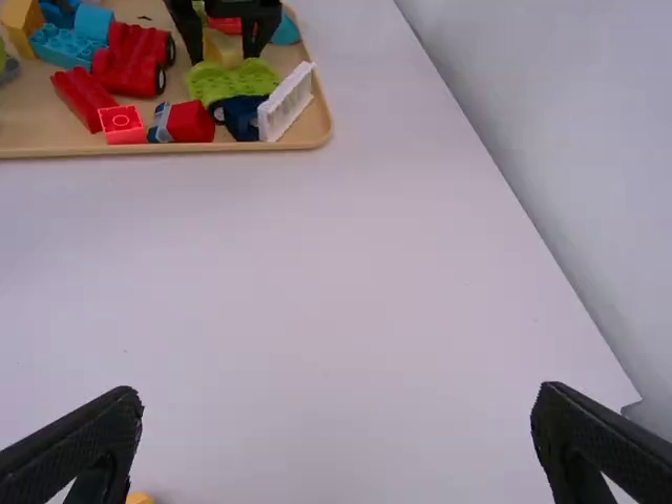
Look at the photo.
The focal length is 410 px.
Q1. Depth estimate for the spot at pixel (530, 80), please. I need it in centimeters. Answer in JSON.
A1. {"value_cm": 43.9}

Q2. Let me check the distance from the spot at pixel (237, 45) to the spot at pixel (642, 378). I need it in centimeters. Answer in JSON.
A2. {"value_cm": 50.8}

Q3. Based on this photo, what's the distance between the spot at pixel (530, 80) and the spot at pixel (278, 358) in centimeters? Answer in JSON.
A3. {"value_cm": 39.0}

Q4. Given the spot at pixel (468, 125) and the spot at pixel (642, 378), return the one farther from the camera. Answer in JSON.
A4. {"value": "spot at pixel (468, 125)"}

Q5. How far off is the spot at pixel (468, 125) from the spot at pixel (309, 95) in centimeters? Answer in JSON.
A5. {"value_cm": 19.9}

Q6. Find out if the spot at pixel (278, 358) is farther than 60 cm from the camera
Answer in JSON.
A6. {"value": false}

